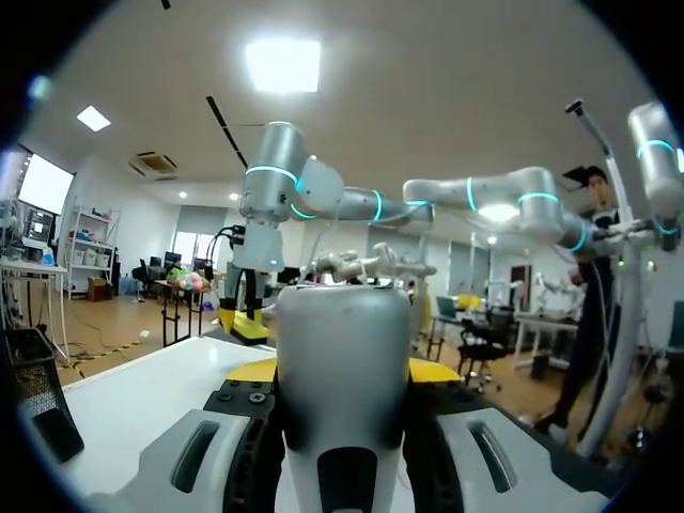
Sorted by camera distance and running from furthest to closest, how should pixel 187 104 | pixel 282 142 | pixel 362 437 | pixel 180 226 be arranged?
1. pixel 180 226
2. pixel 187 104
3. pixel 282 142
4. pixel 362 437

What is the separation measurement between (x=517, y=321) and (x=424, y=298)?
81.49 inches

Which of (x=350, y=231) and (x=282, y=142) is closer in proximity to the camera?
(x=282, y=142)

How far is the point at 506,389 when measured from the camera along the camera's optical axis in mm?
1740

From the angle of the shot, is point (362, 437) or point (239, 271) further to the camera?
point (239, 271)

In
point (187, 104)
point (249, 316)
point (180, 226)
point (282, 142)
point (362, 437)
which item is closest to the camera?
point (362, 437)

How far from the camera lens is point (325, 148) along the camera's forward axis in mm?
2676

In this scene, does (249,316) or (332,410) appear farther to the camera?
(249,316)

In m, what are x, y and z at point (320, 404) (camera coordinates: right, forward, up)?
(-0.009, 0.066, -0.047)

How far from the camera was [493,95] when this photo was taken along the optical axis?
1.27 m

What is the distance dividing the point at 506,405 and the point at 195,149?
495.6 centimetres

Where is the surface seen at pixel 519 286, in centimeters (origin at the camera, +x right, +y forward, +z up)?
(398.2, 411.4, -51.7)

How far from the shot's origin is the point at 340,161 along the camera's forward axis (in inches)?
118.10

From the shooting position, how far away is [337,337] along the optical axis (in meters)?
0.07

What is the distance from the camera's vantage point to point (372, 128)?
7.196 ft

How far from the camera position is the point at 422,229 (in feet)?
2.28

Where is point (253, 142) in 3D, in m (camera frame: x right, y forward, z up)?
(-1.252, 2.528, 1.632)

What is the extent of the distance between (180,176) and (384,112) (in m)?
3.96

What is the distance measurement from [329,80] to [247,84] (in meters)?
0.80

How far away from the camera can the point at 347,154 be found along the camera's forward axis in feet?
9.14

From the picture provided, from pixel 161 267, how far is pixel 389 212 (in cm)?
544.5

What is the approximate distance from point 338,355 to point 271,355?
0.50 meters

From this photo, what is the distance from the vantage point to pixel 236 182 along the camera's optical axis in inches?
146.60
